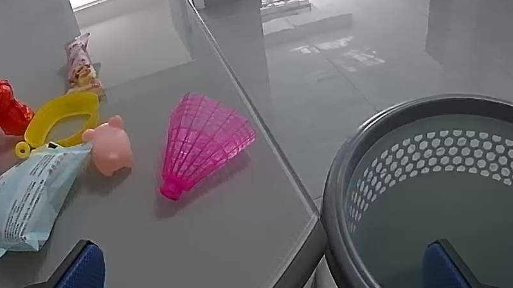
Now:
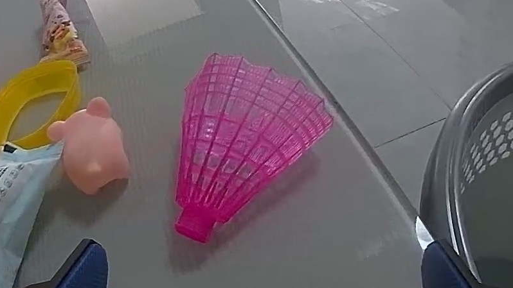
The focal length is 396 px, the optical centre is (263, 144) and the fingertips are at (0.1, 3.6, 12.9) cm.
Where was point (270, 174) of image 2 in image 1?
[217, 162]
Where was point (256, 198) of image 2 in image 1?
[209, 176]
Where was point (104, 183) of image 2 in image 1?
[117, 168]
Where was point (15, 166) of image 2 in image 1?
[61, 153]
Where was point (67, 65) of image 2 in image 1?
[90, 96]
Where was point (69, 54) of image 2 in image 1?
[90, 88]
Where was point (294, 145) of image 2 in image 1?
[230, 145]
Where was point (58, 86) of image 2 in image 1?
[83, 110]
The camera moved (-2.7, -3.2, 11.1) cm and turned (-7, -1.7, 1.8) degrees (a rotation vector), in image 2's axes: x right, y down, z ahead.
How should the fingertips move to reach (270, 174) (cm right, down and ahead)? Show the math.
Same point in image 1: (217, 162)
Lens distortion: small
Without the rotation = (217, 162) rotated by (7, 1.7, -1.8) degrees = (229, 115)
Shift in y = 115 - 174 = -59 px
Pixels from centre = 115 - 144 = -29 px
Depth = (focal length · move down - pixels from centre · move ahead) / shift = (396 · (-3.2) - (-29) · 11.1) / (-59) = (-1267.2 - (-321.9)) / (-59) = -945.3 / (-59) = 16.0 cm
Right of the camera = (x - centre x) · depth / focal length = (270 - 263) · 16.0 / 396 = 0.3 cm
Down from the camera = (y - centre y) · depth / focal length = (174 - 144) · 16.0 / 396 = 1.2 cm
Offset = (right, down, depth) - fingertips = (0.3, 1.2, 16.0) - (0.1, 3.6, 12.9) = (0.2, -2.4, 3.1) cm
Between the fingers? no
